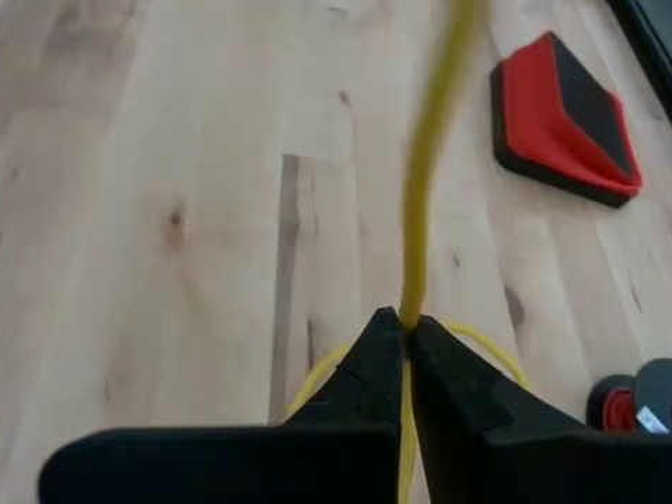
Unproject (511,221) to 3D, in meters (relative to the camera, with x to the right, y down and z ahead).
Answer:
(0.114, -0.019, 0.287)

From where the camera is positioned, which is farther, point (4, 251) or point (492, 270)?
point (492, 270)

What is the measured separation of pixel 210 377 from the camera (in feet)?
0.641

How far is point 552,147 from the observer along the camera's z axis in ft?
0.968

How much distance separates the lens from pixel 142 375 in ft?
0.621

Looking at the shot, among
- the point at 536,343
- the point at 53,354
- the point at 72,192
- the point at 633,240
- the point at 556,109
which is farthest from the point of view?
the point at 633,240

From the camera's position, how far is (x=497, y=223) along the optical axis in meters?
0.284

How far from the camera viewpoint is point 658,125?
39.8 centimetres

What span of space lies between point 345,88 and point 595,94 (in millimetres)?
191

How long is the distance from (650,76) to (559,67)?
215mm

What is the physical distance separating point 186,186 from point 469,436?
210 mm

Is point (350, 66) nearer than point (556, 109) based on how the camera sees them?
No

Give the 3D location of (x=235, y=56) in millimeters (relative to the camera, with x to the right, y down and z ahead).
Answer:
(-64, -126, 296)

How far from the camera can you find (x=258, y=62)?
0.299m

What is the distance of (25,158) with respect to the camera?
0.735 ft

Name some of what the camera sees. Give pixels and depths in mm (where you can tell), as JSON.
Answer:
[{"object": "small black reel", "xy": [664, 399], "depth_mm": 207}, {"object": "yellow cord", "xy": [406, 311]}]

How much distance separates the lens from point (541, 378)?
0.772 ft

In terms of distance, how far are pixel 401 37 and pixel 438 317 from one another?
23.6cm
